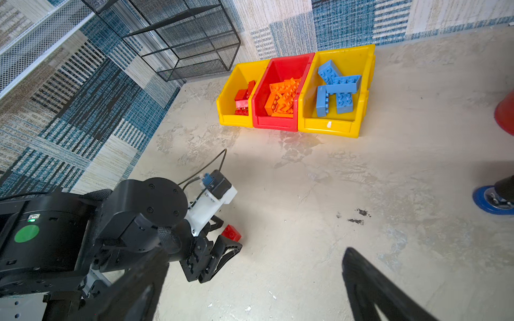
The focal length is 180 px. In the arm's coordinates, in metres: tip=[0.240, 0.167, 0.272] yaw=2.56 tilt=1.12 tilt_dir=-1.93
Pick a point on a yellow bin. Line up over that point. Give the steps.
Yellow bin: pixel (354, 60)
Where the gripper would land: (320, 281)
Gap right in the image ≈ 0.162 m
Gap up in the image ≈ 0.375 m
Image right, in the arm's axes = (cos(yaw), sin(yaw)) = (cos(2.56), sin(2.56)) = (-0.836, 0.549)
Image up, in the arm's axes = (-sin(yaw), cos(yaw)) = (-0.549, -0.836)
Move = gap right × image right + gap up × image up = 0.162 × (-0.836, 0.549) + 0.375 × (-0.549, -0.836) = (-0.341, -0.225) m
New position = tip + move = (0.240, 0.167) + (-0.341, -0.225) = (-0.101, -0.058) m
Distance to move = √((-0.341)² + (-0.225)²) = 0.409 m
Lined up before moving (within 0.02 m)? 0.409 ≥ 0.02, so no
